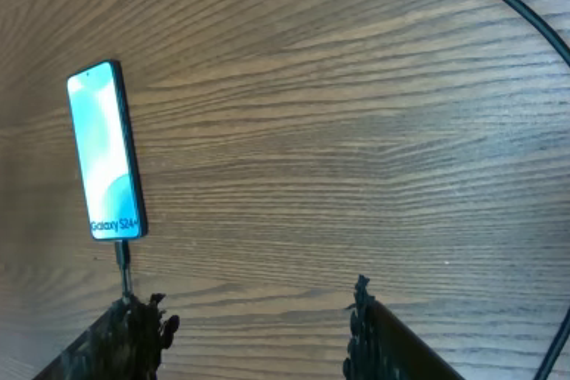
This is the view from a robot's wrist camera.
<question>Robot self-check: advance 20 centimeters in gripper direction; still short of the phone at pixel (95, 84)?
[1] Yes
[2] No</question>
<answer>[1]</answer>
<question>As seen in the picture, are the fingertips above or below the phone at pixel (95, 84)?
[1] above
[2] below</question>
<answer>[2]</answer>
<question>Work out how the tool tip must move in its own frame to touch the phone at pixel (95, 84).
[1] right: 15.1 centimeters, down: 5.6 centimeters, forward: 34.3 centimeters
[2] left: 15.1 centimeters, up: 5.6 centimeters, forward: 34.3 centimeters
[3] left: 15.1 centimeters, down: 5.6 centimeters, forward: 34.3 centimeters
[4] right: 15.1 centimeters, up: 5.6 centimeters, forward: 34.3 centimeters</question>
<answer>[3]</answer>
